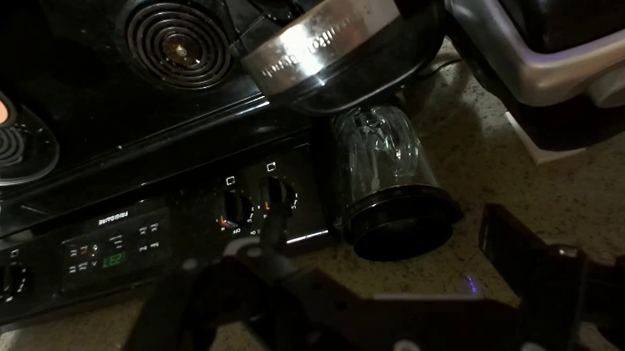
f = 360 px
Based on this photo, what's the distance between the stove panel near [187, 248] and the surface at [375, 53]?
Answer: approximately 471 mm
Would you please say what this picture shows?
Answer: It shows a dimly lit kitchen scene, seen at an odd angle, with a black stove and some small appliances on a speckled countertop.
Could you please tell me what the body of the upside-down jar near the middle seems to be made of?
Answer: It seems to be made of clear glass or clear plastic.
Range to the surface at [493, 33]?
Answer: approximately 242 mm
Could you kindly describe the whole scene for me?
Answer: A black Frigidaire stove with coil burners, knobs and a green digital display fills the left side of the view. Beside it, on a speckled countertop, are a clear jar with a black base, a black appliance with a silver band, and part of another silver and black appliance. Dark gripper parts show along the bottom edge, and the lighting is dim.
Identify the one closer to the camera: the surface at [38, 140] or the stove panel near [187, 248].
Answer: the stove panel near [187, 248]
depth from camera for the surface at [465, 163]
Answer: approximately 603 mm
